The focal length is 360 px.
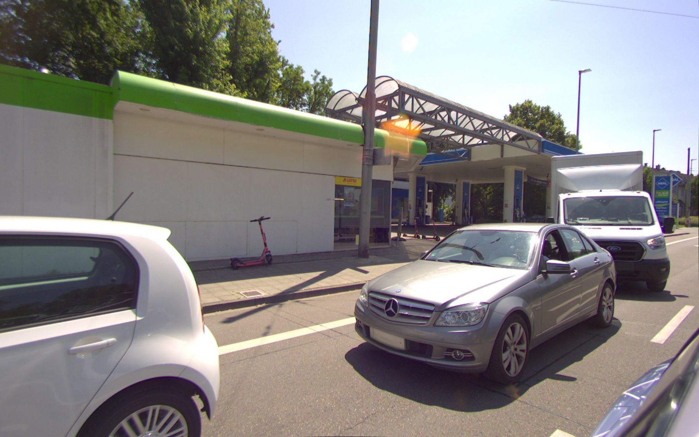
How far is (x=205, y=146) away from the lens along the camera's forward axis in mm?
9083

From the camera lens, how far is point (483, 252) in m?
5.25

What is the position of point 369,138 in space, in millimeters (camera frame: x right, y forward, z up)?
(751, 10866, 2179)

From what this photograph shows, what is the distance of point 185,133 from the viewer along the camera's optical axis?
877 centimetres

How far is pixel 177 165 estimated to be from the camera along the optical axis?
870 centimetres

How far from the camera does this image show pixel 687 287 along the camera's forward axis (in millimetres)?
7827

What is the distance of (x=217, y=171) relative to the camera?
30.5 ft

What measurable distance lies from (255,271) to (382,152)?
17.1ft

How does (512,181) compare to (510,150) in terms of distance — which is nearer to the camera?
(510,150)

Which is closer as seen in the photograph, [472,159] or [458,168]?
[472,159]

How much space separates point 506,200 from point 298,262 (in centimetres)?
2086

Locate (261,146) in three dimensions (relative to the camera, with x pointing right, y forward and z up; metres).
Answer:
(-2.31, 10.05, 1.82)

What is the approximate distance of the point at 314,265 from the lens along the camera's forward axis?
9.44 m

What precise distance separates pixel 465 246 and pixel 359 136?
5996mm

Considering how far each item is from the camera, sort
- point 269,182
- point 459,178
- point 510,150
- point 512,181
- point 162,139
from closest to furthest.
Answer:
point 162,139 → point 269,182 → point 510,150 → point 512,181 → point 459,178

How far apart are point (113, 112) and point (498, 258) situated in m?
7.99

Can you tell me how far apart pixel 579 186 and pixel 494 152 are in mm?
13660

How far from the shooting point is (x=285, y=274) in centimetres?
831

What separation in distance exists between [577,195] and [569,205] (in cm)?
32

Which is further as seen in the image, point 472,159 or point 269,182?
point 472,159

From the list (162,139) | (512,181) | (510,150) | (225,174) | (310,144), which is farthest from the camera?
(512,181)

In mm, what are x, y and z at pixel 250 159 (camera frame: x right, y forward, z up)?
(-2572, 9848, 1442)

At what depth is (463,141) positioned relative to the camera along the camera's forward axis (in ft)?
63.1
